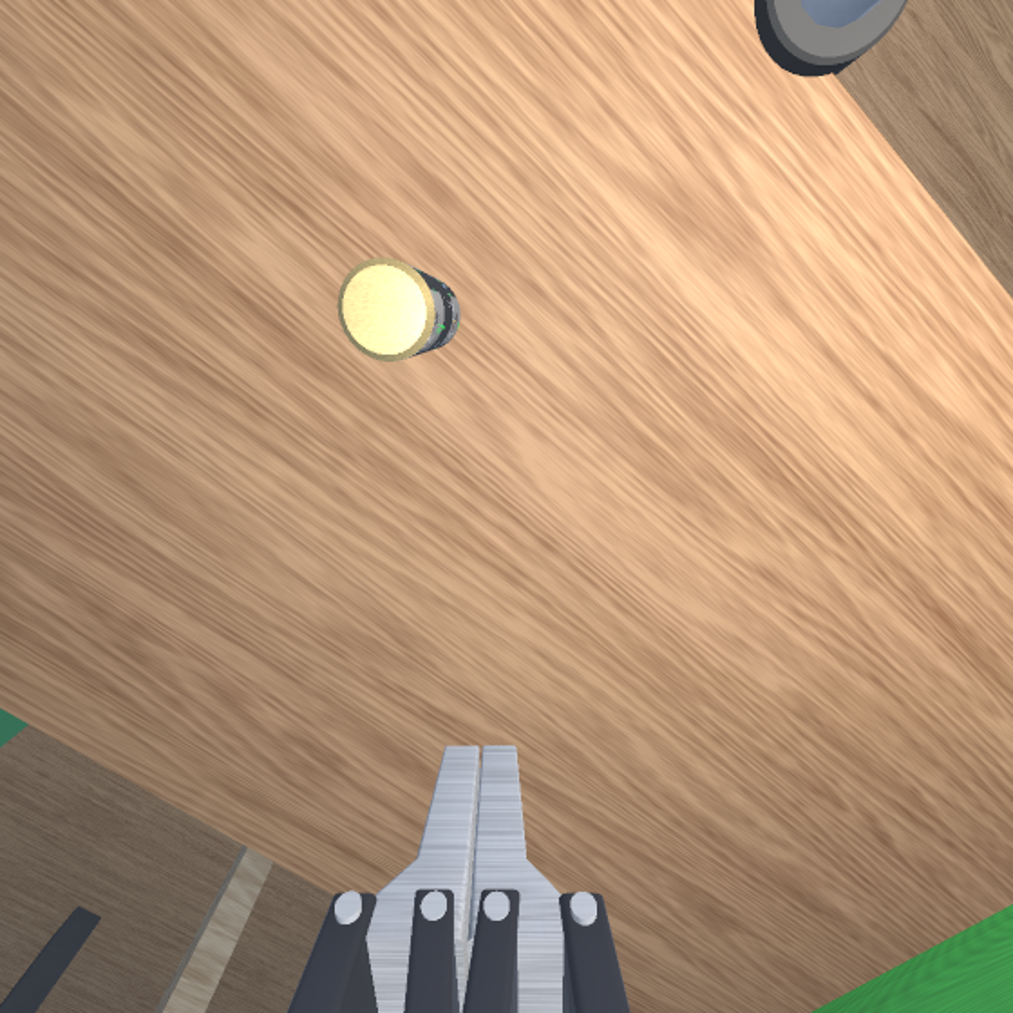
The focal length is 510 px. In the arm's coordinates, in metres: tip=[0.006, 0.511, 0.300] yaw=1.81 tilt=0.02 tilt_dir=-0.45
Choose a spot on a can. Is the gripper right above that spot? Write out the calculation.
Can: pixel (397, 310)
Where the gripper would land: (509, 456)
Error right in the image ≈ -0.055 m
Error up in the image ≈ 0.115 m
Image right, in the arm's axes = (cos(yaw), sin(yaw)) = (cos(1.81), sin(1.81)) = (-0.237, 0.972)
Image up, in the arm's axes = (-sin(yaw), cos(yaw)) = (-0.972, -0.237)
Move = error right * image right + error up * image up = -0.055 * (-0.237, 0.972) + 0.115 * (-0.972, -0.237) = (-0.099, -0.081) m
Target = tip + move = (0.006, 0.511) + (-0.099, -0.081) = (-0.093, 0.430) m
Length of the move = sqrt((-0.099)^2 + (-0.081)^2) = 0.128 m
Lined up (within 0.02 m)? 0.128 >= 0.02, so no
